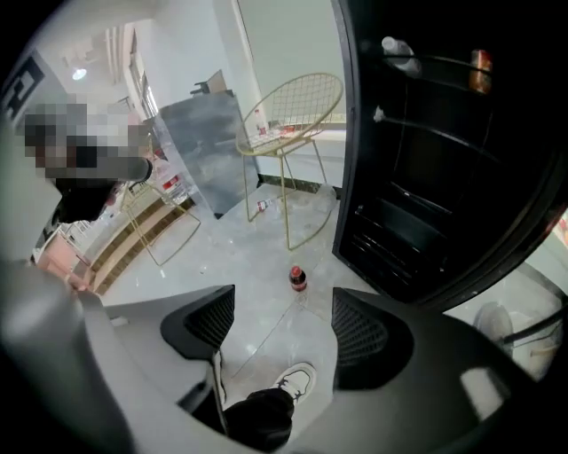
Input: distance from camera to the floor near (258, 265)?
Output: About 0.662 meters
Input: distance from camera to the spot at (201, 146)?
Output: About 0.712 meters
Input: distance from camera to the spot at (381, 306)?
Output: About 0.050 meters
